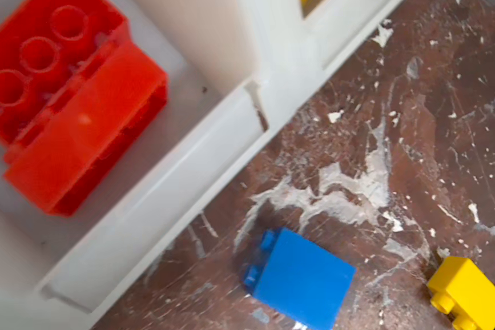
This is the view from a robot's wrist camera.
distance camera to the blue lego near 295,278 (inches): 7
